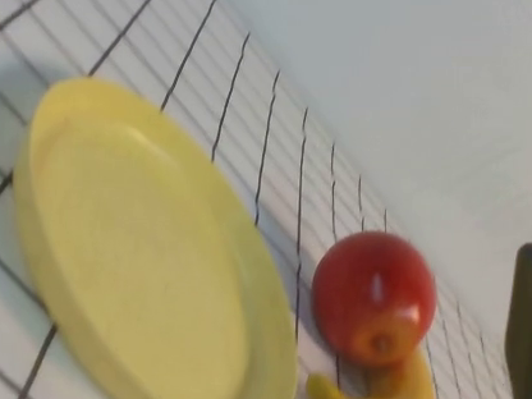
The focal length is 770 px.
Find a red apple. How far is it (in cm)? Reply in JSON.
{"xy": [374, 284], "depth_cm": 47.2}
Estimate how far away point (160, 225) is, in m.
0.397
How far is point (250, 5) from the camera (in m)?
0.747
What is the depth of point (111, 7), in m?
0.509
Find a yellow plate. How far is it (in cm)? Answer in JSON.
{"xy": [155, 275], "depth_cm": 36.7}
